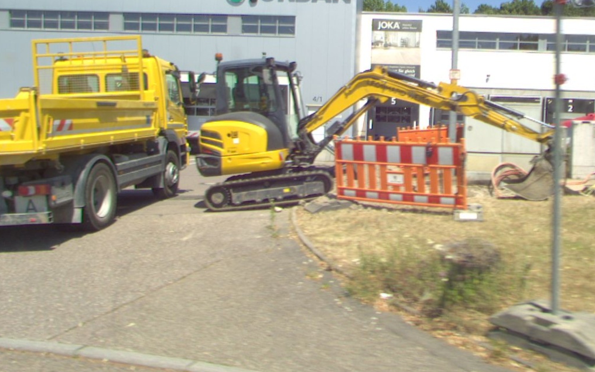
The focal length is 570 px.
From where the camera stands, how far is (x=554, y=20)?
121 ft

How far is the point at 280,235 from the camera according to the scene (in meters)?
7.68

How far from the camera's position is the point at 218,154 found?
32.2 ft

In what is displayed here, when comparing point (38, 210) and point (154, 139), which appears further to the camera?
point (154, 139)

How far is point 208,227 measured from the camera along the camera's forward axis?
8.56 meters

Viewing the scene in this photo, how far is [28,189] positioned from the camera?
7521mm

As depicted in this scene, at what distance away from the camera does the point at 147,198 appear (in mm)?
12086

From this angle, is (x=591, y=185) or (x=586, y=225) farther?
(x=591, y=185)

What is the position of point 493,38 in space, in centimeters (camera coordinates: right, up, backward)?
(1535, 1101, -4288)

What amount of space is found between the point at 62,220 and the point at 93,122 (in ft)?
4.48

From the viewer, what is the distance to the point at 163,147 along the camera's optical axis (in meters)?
11.5

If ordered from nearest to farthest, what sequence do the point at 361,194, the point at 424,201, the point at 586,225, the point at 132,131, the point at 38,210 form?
the point at 586,225 → the point at 38,210 → the point at 424,201 → the point at 361,194 → the point at 132,131

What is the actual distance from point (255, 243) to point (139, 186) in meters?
4.92

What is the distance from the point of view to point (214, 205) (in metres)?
9.84

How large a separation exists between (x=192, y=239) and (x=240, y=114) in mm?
2751

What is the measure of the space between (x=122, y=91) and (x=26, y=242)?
12.1 feet

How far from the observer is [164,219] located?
30.7ft

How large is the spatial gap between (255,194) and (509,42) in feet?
131

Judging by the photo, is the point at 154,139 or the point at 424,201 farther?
the point at 154,139

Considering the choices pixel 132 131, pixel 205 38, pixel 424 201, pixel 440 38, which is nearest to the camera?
pixel 424 201

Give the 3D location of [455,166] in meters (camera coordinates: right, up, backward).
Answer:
(2.21, 0.26, -7.82)

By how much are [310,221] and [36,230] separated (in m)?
4.09

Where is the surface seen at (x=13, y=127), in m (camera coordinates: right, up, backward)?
(-3.30, 0.68, -7.14)
